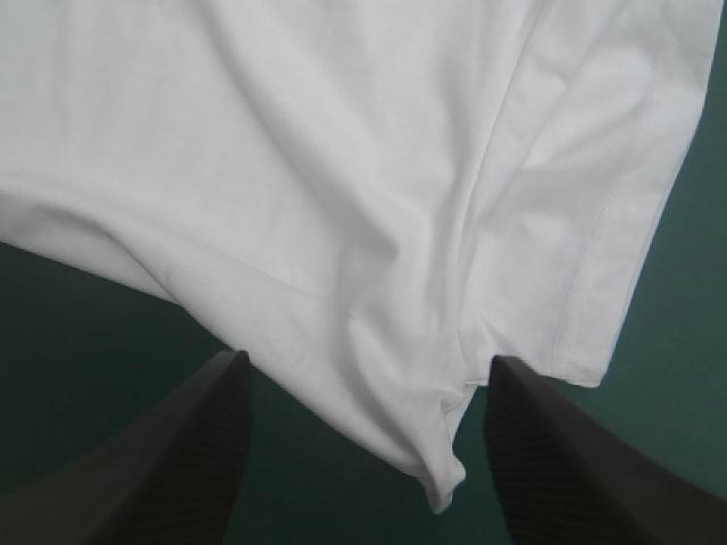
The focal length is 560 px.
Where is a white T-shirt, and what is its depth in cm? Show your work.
Location: (390, 193)
Opposite edges: (43, 255), (644, 255)
Size in pixels = 644 - 43 = 601 px
Physical size ≈ 28.7 cm
Depth = focal length × physical size / size in pixels = 560 × 28.7 / 601 = 26.7 cm
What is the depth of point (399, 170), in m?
0.257
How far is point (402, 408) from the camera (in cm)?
23.5
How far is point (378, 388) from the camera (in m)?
0.240
